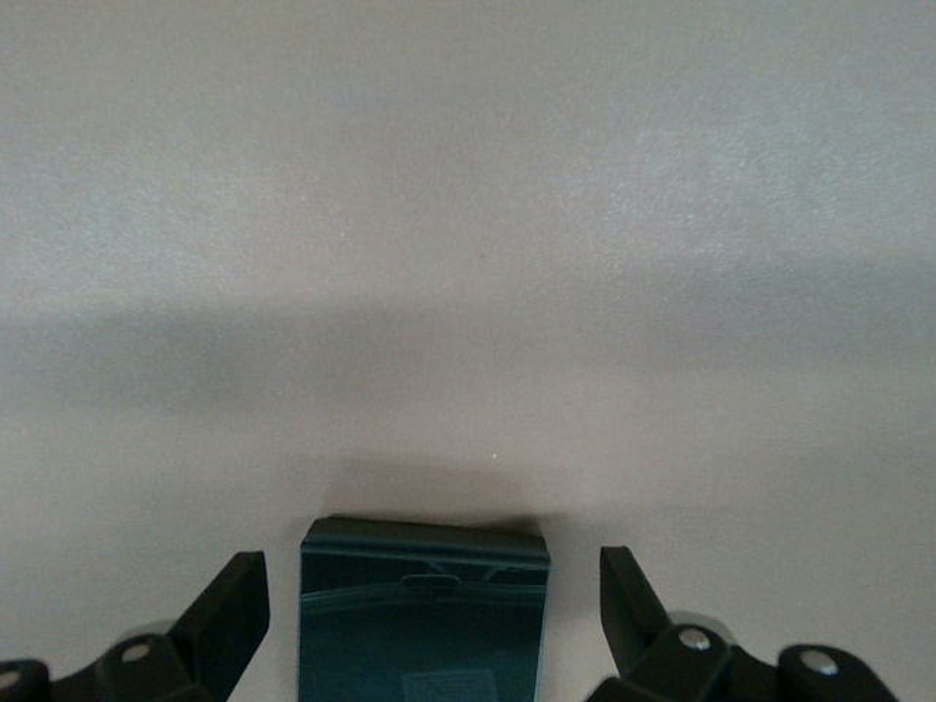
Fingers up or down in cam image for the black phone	down
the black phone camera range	16cm
